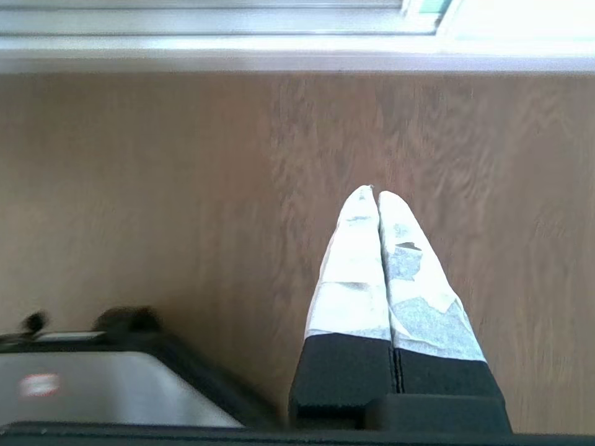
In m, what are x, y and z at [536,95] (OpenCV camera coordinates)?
(0.412, -0.222, 0.647)

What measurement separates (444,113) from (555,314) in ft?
1.316

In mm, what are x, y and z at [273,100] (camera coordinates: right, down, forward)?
(-41, -212, 696)

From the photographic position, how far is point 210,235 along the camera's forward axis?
709 millimetres

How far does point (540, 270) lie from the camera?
0.652 metres

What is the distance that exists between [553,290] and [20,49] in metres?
0.963

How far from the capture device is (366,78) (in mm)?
679

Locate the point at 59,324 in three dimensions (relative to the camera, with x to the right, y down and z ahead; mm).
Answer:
(-417, 178, 739)

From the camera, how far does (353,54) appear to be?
0.635m

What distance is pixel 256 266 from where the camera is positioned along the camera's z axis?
0.702 meters

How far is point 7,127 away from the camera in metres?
0.743

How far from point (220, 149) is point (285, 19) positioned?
23.7cm

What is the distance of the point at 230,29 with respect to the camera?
632 millimetres

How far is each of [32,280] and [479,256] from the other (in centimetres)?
78.4

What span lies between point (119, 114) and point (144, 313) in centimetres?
34.6

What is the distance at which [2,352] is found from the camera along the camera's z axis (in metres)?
0.470

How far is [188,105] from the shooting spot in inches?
28.01

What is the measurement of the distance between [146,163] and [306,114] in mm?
291
